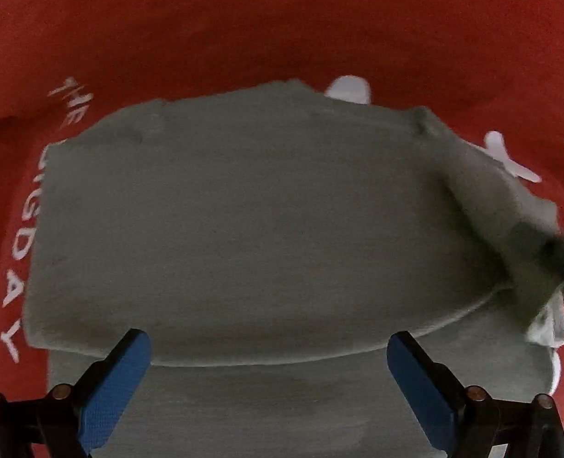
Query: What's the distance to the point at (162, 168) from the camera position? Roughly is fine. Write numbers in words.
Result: Seventeen centimetres
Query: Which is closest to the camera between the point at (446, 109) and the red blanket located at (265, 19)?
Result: The red blanket located at (265, 19)
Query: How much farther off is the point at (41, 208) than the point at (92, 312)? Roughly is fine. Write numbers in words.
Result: Three centimetres
